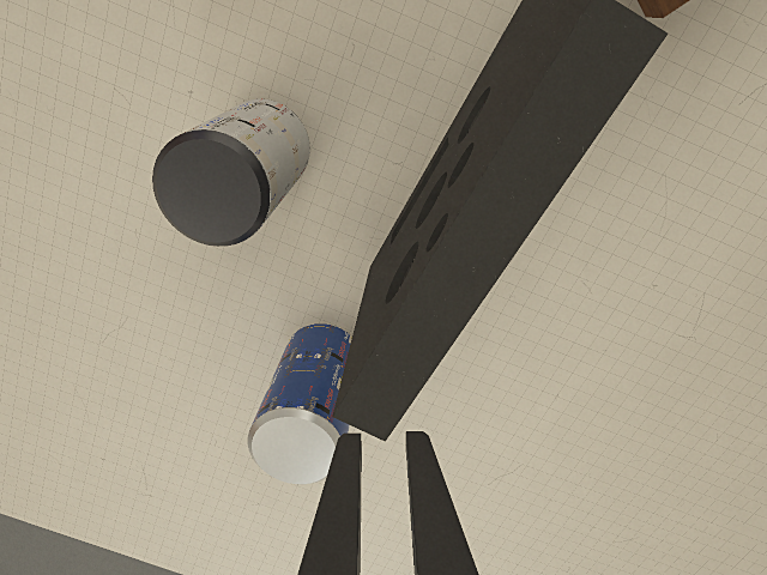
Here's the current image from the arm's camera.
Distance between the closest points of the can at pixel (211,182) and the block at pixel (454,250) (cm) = 7.7
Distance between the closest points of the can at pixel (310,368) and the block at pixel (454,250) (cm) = 5.9
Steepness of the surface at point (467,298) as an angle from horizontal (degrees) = 0
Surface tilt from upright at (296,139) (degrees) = 0
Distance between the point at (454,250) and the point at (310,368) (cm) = 20.7
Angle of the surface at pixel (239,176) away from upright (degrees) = 90
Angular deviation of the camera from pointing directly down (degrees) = 26
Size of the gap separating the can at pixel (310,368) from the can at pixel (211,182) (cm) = 11.6
